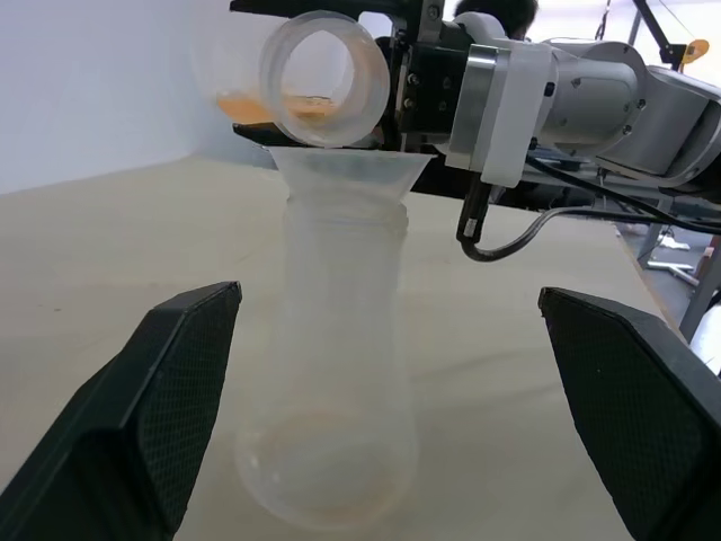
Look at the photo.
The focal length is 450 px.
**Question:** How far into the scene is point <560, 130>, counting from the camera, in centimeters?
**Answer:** 22.8 centimeters

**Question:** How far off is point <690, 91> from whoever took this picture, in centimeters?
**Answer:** 23.5 centimeters

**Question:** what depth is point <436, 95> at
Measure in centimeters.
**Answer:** 18.0 centimeters

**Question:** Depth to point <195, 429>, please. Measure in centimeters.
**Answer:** 7.3 centimeters

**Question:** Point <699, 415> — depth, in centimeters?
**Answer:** 5.8 centimeters

